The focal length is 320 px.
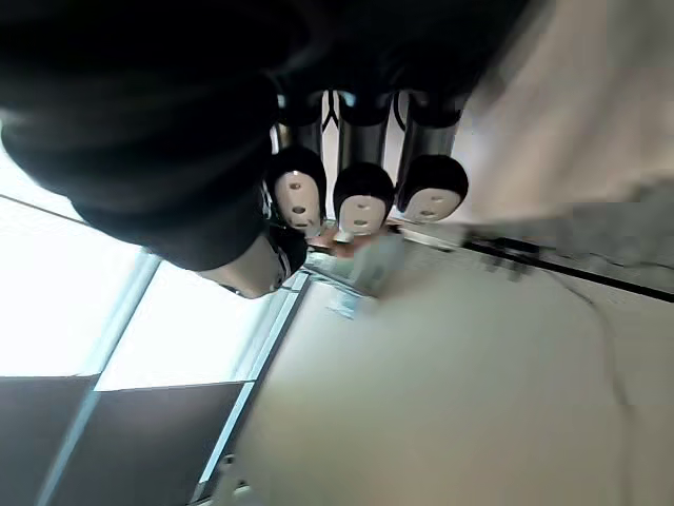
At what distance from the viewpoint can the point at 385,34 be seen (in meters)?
0.087

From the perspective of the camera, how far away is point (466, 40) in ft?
0.340

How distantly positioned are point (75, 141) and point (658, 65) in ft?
0.965

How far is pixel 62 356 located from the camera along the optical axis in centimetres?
235.4

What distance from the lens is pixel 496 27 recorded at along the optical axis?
11.7 cm

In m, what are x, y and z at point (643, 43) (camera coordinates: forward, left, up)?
(0.177, -0.183, 0.128)

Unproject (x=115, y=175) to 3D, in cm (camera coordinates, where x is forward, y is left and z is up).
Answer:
(8.6, 5.8, 2.4)

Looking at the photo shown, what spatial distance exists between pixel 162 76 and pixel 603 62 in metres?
0.257

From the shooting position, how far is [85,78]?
6.4 centimetres

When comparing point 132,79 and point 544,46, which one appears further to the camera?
point 544,46

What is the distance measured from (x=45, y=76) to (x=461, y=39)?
0.113 meters

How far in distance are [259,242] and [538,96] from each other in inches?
8.87

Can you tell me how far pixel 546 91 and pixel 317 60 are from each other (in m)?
0.220

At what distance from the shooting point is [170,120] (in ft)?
0.257

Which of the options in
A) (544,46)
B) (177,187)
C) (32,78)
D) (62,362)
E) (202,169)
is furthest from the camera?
(62,362)

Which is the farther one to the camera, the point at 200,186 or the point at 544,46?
the point at 544,46

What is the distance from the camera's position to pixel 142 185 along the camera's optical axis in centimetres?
11.5

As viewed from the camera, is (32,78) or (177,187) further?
(177,187)

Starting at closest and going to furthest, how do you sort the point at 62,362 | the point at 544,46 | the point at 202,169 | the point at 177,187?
the point at 202,169 < the point at 177,187 < the point at 544,46 < the point at 62,362

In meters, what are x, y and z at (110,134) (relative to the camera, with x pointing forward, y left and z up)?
(0.075, 0.052, 0.031)

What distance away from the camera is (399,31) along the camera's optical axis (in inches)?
3.48

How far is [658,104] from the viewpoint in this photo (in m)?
0.200

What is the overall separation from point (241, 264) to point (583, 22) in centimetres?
24.7
